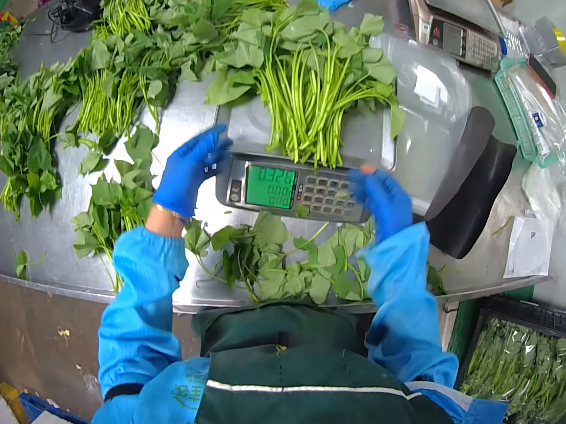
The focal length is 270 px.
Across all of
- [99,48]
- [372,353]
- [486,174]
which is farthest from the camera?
[486,174]

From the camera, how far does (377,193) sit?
344mm

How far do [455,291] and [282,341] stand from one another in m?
0.510

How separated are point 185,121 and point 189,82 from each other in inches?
3.95

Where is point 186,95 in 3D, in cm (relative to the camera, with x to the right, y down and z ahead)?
(-22.2, -27.1, 54.8)

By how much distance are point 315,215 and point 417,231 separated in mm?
248

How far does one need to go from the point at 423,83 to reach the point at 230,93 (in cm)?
46.4

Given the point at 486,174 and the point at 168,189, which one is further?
the point at 486,174

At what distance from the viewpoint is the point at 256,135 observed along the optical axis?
454mm

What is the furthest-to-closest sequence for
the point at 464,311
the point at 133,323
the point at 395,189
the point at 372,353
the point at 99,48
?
the point at 464,311
the point at 99,48
the point at 372,353
the point at 395,189
the point at 133,323

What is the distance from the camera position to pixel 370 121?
0.456 metres

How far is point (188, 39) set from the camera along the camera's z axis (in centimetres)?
49.0

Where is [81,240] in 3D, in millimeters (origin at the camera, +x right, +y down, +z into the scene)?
(-493, 60, 513)

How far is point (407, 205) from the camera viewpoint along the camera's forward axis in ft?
1.147

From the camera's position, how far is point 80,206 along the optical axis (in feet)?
1.769

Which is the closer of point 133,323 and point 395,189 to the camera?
point 133,323

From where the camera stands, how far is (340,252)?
55.1cm

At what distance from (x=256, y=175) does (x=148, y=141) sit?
10.76 inches

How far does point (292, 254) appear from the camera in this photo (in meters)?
0.555

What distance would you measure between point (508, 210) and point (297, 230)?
0.646 metres

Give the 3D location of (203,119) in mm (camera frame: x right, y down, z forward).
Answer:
(-177, -208, 552)

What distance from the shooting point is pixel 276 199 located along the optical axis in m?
0.526

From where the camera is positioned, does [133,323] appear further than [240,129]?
No
